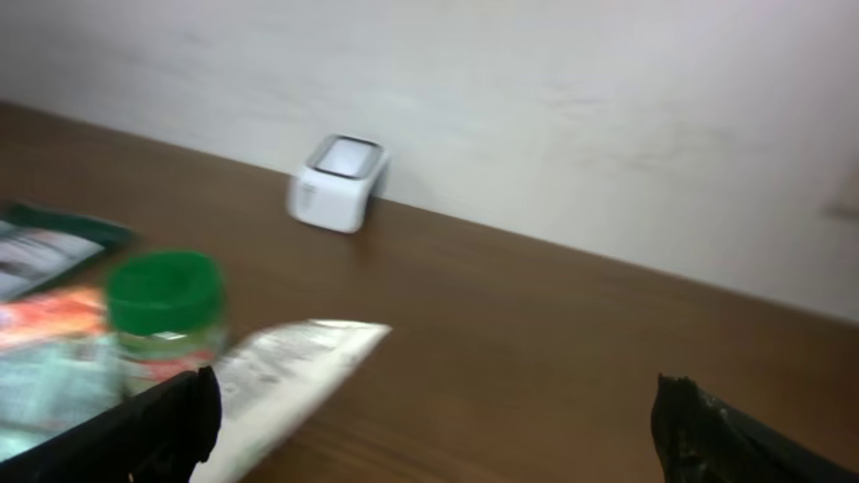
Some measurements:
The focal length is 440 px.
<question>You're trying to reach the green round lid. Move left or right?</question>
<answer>Left!</answer>
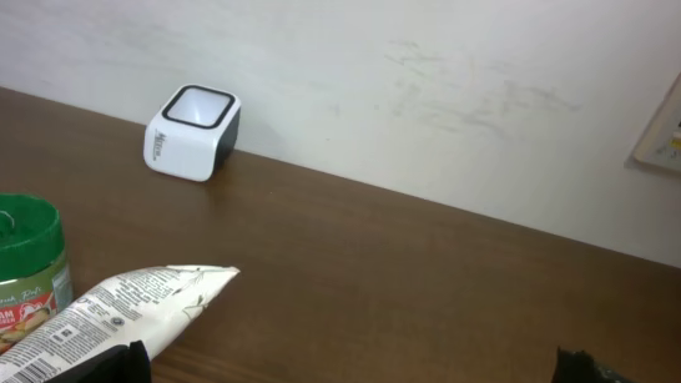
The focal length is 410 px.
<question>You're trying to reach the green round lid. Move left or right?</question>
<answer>Left!</answer>
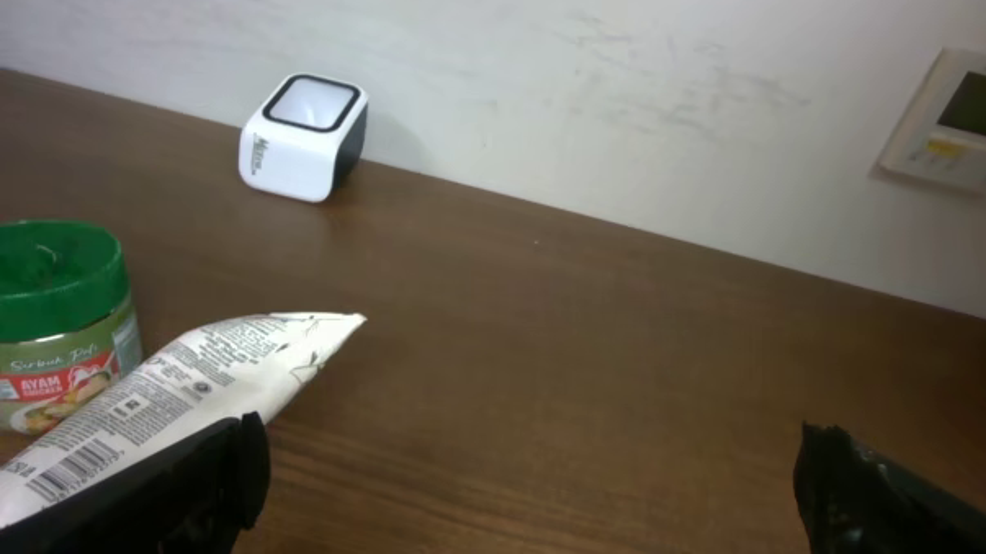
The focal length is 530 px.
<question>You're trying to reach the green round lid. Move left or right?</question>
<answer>Left!</answer>
